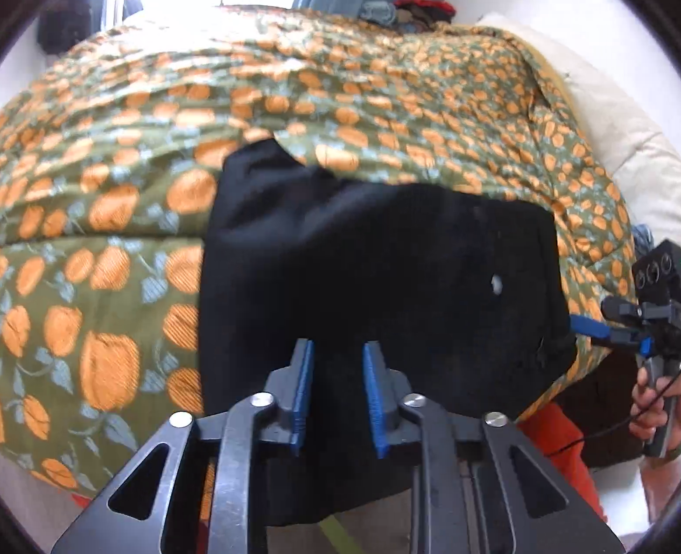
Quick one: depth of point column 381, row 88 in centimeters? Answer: 45.6 centimeters
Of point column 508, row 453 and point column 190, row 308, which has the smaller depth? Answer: point column 508, row 453
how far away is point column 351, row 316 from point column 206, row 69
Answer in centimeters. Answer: 44.1 centimeters
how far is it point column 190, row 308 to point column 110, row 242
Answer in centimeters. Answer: 9.5 centimeters
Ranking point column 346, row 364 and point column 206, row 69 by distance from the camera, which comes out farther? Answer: point column 206, row 69
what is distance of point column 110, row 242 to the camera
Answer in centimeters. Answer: 14.8 centimeters
